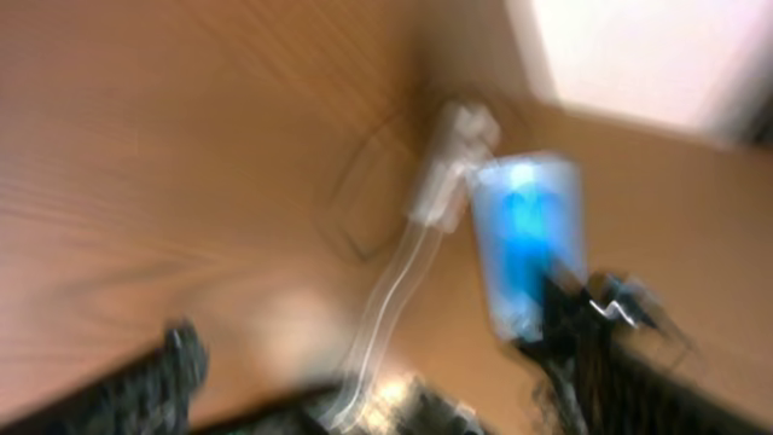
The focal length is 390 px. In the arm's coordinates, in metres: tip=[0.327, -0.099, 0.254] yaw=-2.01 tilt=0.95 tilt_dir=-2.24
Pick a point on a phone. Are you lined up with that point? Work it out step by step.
Phone: pixel (524, 186)
Where the gripper would land if it went straight down: (12, 104)
Offset right in the picture ~ 0.261 m
Offset up in the picture ~ -0.099 m
Picture right, in the arm's axes = (cos(yaw), sin(yaw)) = (cos(-2.01), sin(-2.01)) = (-0.425, -0.905)
Picture up, in the arm's axes = (-sin(yaw), cos(yaw)) = (0.905, -0.425)
Move = offset right * picture right + offset up * picture up = 0.261 * (-0.425, -0.905) + (-0.099) * (0.905, -0.425) = (-0.201, -0.194) m
New position = tip + move = (0.327, -0.099) + (-0.201, -0.194) = (0.126, -0.293) m
Distance to move = sqrt((-0.201)**2 + (-0.194)**2) = 0.279 m
Lined up (within 0.02 m)? 0.279 >= 0.02, so no
